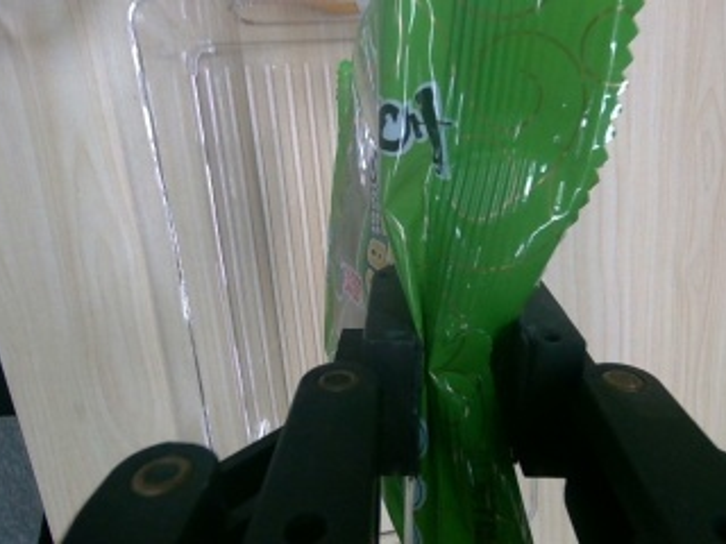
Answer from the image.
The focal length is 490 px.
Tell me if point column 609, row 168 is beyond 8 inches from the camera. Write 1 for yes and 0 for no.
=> 1
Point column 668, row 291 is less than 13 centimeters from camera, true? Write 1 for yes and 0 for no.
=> 0
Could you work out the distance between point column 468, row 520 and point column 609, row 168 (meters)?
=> 0.271 meters
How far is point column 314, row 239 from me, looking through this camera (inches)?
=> 11.3 inches
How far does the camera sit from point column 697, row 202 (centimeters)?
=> 30.0 centimeters
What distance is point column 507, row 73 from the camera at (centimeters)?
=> 6.6 centimeters
